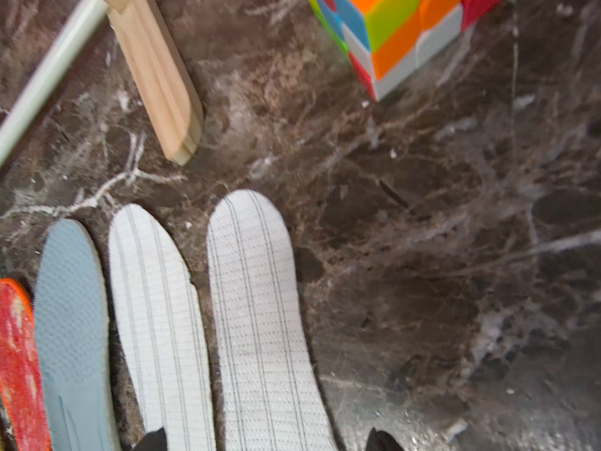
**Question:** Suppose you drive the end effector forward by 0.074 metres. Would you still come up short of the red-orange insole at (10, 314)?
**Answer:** yes

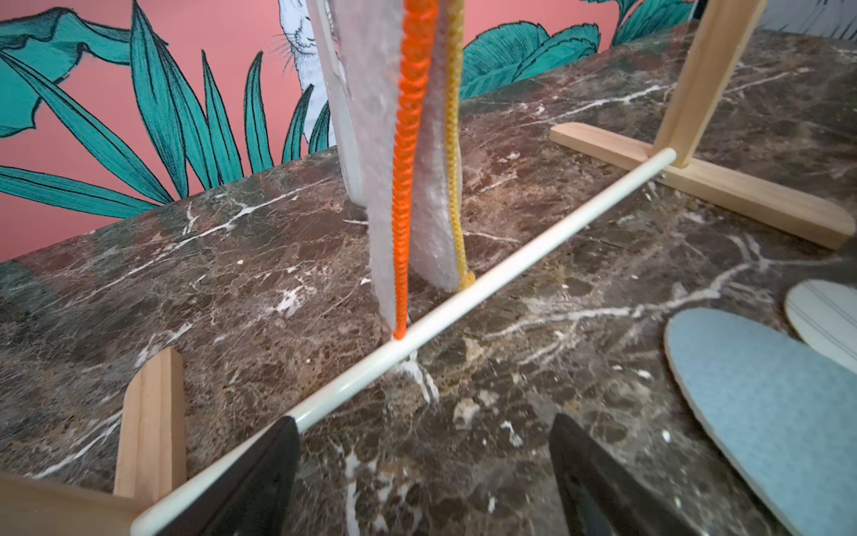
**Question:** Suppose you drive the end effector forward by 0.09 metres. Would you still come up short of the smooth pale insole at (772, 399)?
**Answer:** no

